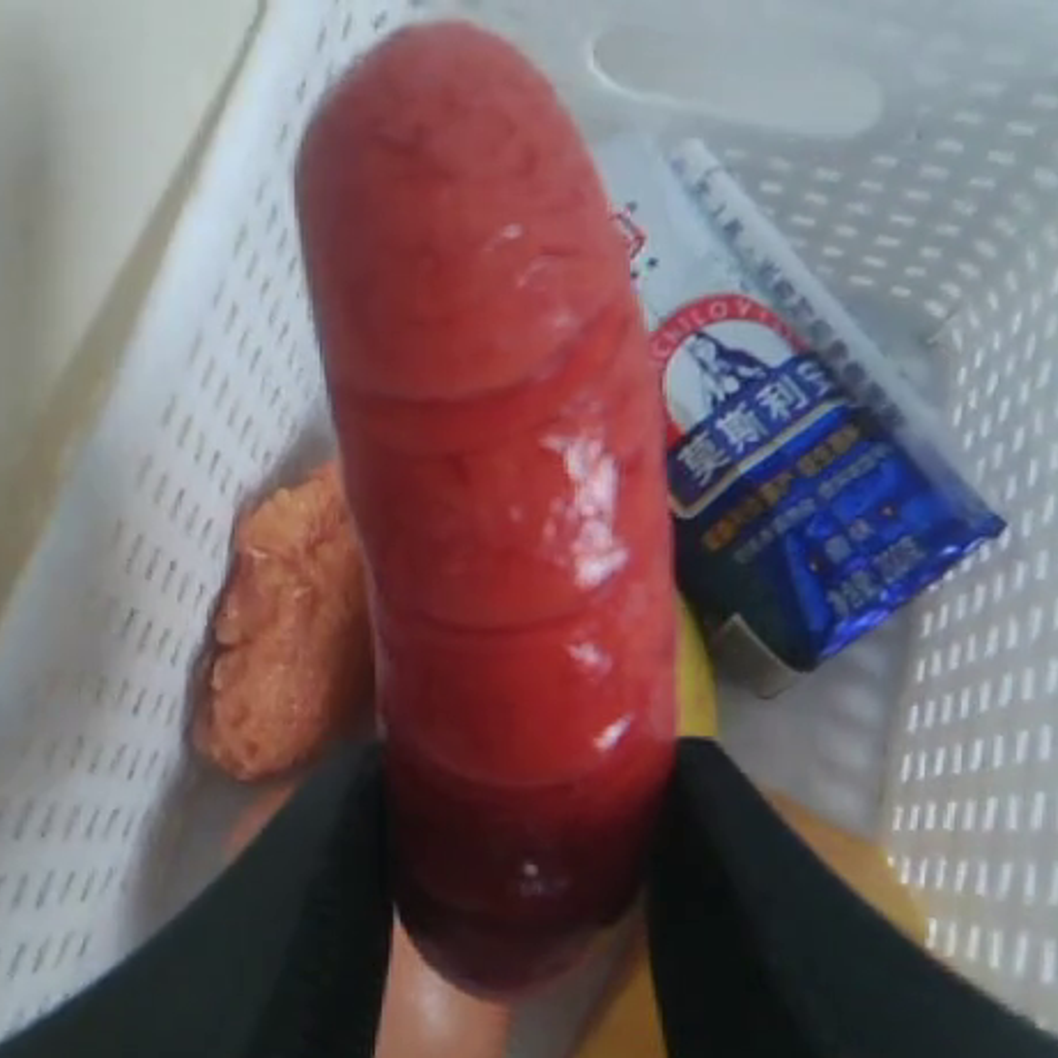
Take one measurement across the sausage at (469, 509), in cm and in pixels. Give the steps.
Physical size ≈ 2.6 cm
Opposite edges: (358, 525), (666, 481)
Apparent size = √((666 - 358)² + (525 - 481)²) = 311 px
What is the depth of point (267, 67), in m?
0.174
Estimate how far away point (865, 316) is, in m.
0.251
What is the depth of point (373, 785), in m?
0.102
